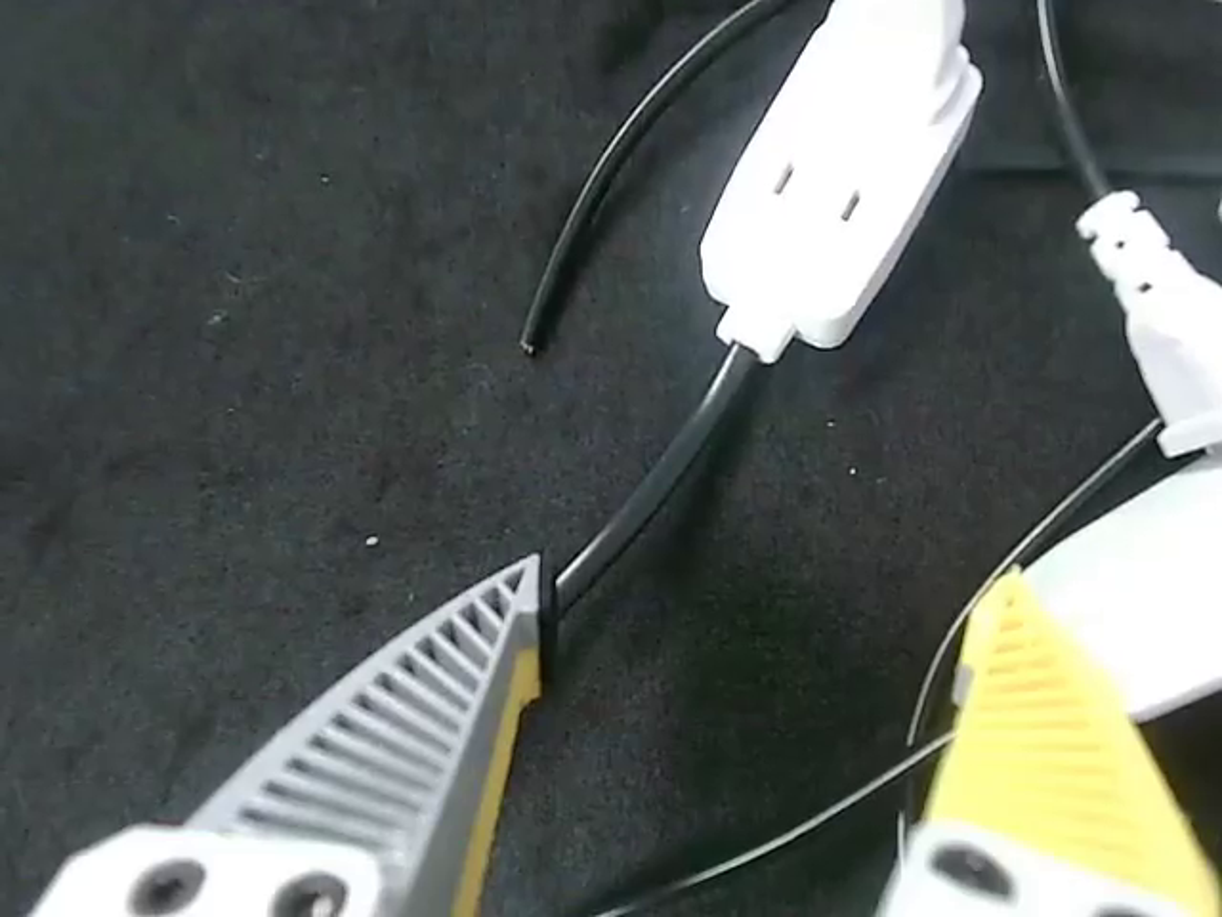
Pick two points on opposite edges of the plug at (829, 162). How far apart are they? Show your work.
Real size ≈ 3.1 cm
Endpoints: (761, 124), (922, 215)
Size in the image = √((922 − 761)² + (215 − 124)²) = 185 px
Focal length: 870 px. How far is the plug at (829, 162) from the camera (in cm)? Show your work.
Depth = focal length × real size / size in the image = 870 × 3.1 / 185 = 14.6 cm
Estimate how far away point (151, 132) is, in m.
0.206
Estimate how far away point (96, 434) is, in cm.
18.9
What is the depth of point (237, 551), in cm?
17.5
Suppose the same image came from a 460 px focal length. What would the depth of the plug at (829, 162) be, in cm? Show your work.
Depth = focal length × real size / size in the image = 460 × 3.1 / 185 = 7.7 cm
